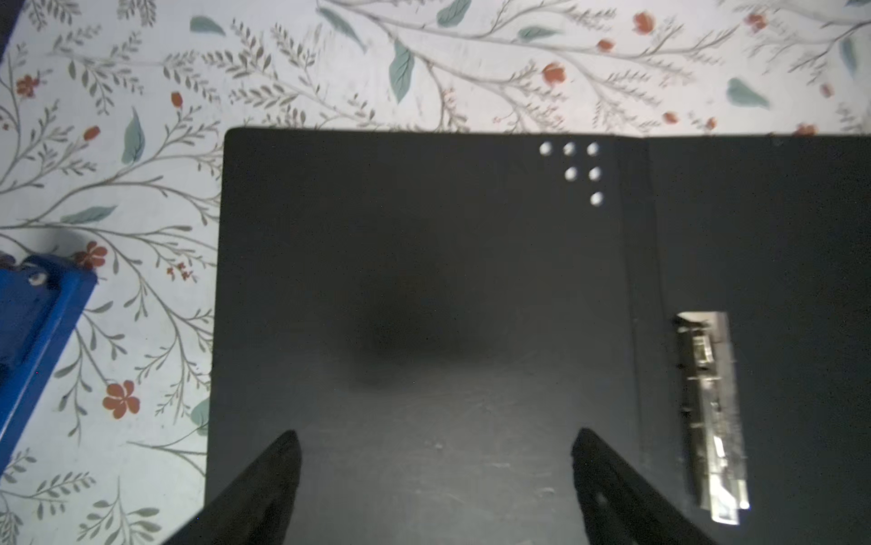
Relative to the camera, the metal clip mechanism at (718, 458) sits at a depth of 6.6in.
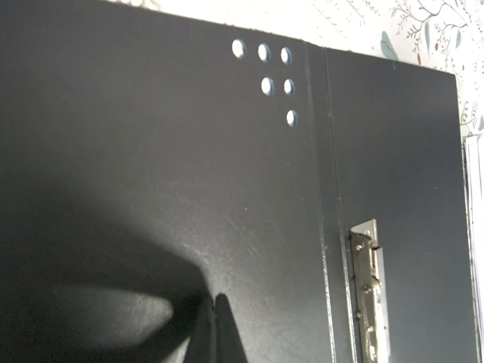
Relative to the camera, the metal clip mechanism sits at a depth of 5.8in.
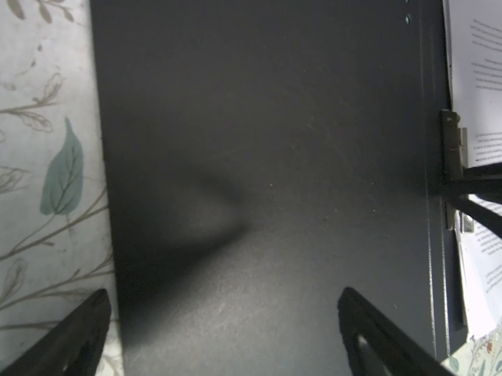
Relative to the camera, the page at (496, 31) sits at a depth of 9.7in.
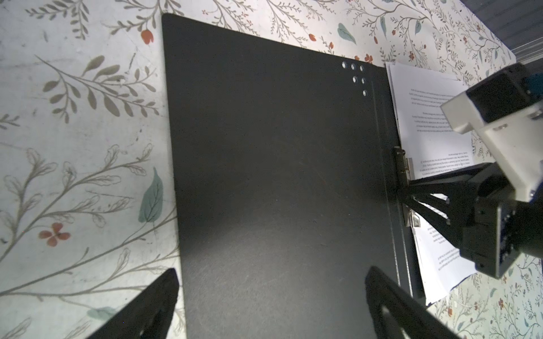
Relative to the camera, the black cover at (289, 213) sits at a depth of 7.0in.
